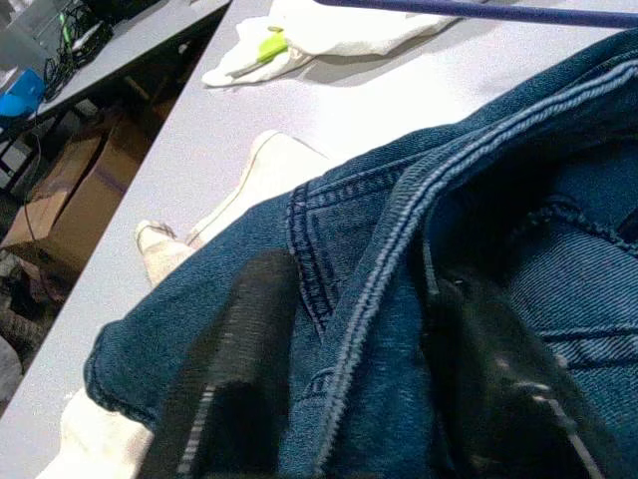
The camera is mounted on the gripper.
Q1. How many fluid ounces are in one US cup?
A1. 8 fluid ounces

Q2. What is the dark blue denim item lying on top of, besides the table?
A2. Cream-coloured fabric

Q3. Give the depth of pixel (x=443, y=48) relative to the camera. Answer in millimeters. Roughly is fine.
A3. 370

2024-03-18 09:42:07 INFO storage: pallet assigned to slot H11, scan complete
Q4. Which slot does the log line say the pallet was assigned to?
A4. H11

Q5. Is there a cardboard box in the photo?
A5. Yes

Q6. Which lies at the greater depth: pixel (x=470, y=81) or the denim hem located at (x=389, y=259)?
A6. pixel (x=470, y=81)

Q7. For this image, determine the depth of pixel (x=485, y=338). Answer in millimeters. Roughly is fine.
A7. 67

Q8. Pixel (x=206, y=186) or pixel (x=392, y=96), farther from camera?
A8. pixel (x=206, y=186)

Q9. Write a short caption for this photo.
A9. Gripper handling clothing at a workspace

